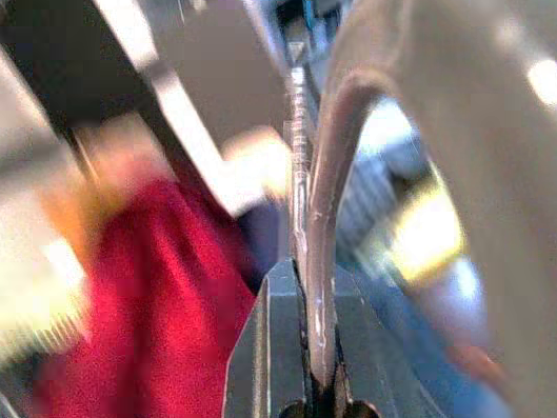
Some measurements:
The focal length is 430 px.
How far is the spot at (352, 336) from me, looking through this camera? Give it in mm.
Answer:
Around 71 mm
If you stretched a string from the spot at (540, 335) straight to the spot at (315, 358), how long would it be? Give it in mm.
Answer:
Around 33 mm
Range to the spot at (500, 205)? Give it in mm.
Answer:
Around 44 mm
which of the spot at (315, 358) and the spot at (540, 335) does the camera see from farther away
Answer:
The spot at (315, 358)
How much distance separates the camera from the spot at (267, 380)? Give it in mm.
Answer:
Around 64 mm
